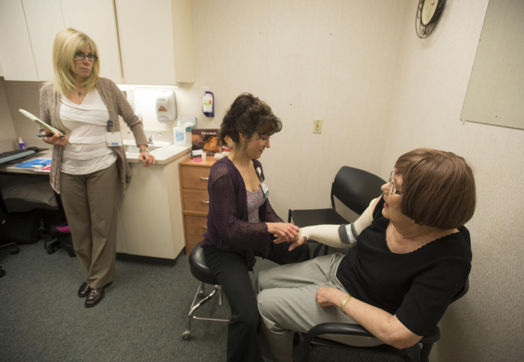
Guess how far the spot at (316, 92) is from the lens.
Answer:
~240 centimeters
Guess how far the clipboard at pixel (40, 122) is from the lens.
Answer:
~158 centimeters
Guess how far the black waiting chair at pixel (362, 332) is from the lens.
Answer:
~112 centimeters
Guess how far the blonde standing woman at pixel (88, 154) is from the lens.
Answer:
~184 centimeters
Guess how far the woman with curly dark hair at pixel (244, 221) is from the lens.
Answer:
~146 centimeters
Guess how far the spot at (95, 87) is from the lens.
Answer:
~182 centimeters
